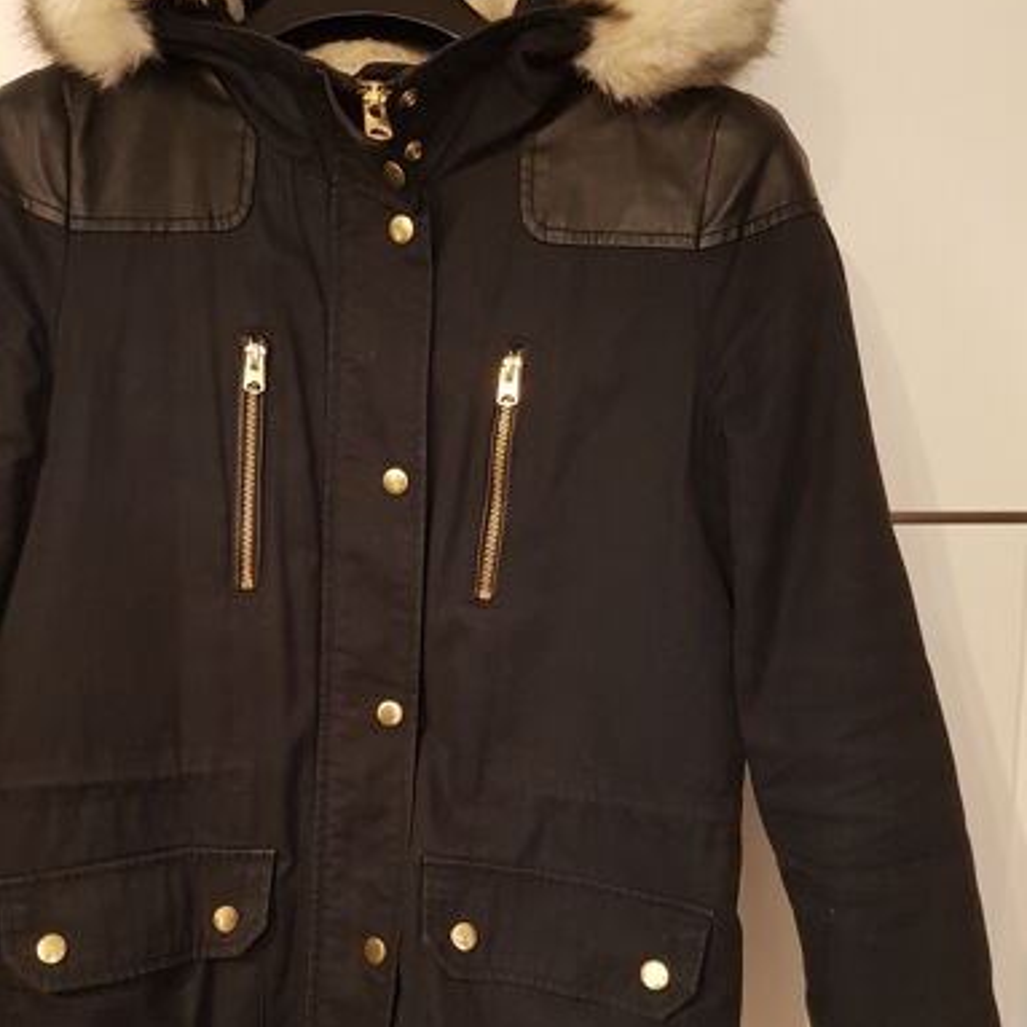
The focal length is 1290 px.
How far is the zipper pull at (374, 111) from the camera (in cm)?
67.6
